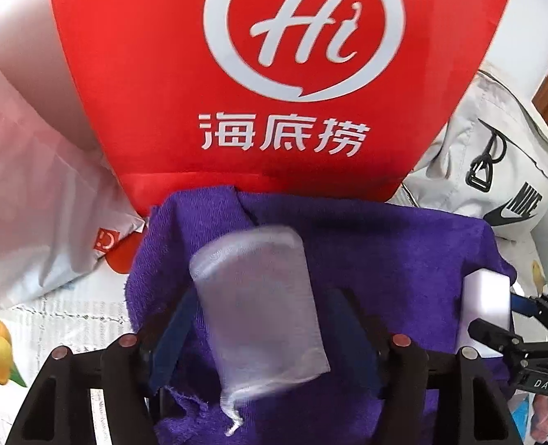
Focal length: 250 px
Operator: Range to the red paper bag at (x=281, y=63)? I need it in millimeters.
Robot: 96 millimeters
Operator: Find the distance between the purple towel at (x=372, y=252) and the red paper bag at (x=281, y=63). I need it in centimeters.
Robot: 16.8 centimeters
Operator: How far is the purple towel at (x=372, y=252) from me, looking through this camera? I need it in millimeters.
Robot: 207 millimeters
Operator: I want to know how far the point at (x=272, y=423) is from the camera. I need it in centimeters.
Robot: 12.9 centimeters
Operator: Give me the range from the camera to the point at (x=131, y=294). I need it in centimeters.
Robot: 12.2 centimeters
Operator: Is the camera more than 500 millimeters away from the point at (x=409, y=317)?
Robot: Nope
